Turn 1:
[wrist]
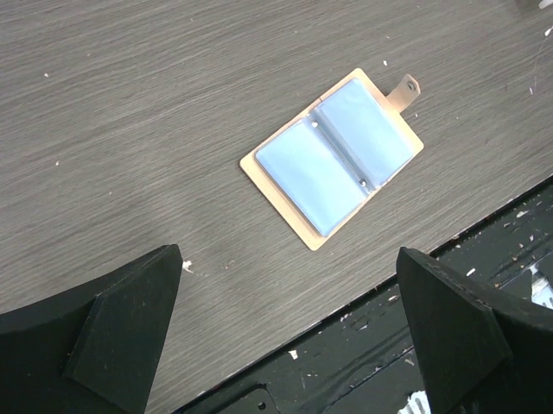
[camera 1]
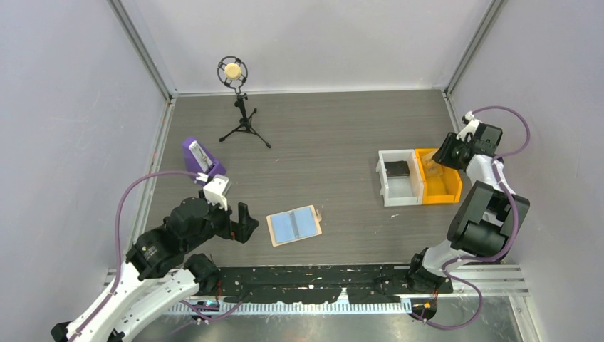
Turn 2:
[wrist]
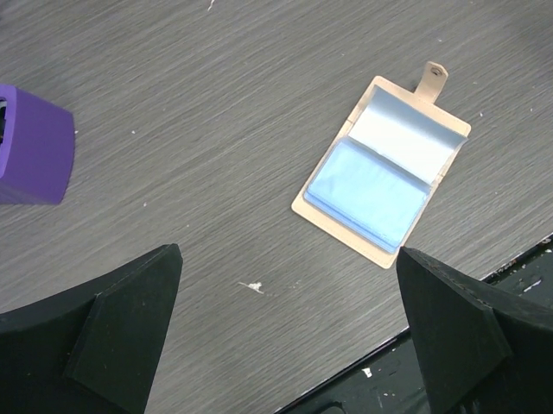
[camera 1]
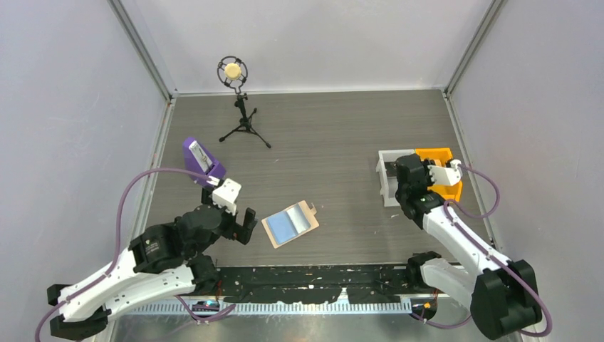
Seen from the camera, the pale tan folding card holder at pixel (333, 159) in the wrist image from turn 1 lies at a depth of 33.7 centimetres.
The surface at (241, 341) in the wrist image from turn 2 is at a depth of 32.4 centimetres.
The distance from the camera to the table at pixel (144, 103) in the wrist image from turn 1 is 32.0 centimetres.
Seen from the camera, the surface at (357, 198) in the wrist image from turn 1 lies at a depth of 34.1 centimetres.
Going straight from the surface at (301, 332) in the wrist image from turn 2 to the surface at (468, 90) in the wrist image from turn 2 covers 27.9 centimetres.
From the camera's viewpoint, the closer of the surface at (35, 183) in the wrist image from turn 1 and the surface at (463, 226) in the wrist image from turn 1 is the surface at (35, 183) in the wrist image from turn 1.
